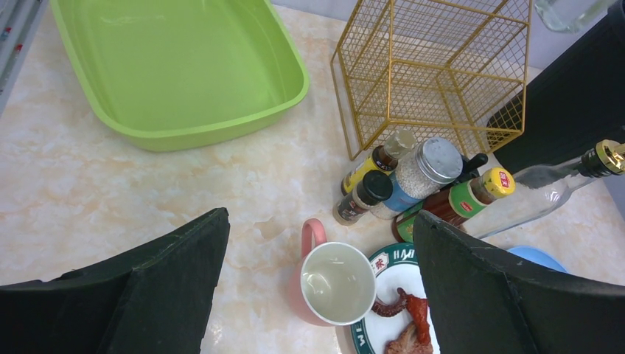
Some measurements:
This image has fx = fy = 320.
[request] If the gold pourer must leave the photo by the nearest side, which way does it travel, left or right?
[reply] right
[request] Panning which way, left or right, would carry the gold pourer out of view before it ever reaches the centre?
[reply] left
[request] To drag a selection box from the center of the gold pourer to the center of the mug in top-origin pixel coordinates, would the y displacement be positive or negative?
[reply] positive
